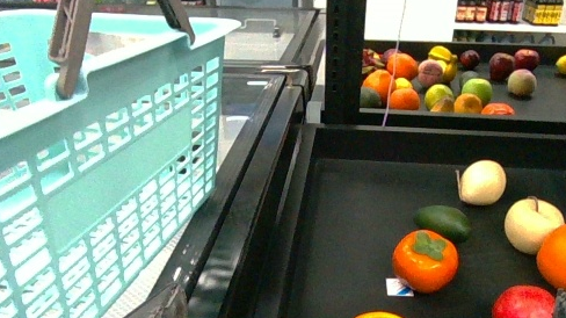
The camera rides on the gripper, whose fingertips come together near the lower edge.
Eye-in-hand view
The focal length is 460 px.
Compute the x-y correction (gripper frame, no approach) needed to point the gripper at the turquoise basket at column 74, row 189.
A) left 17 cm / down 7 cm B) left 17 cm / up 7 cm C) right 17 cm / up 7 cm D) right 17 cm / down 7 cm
A) left 17 cm / down 7 cm

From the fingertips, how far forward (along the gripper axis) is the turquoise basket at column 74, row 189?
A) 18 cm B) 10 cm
A) 18 cm

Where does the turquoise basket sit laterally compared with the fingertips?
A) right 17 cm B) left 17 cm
B) left 17 cm

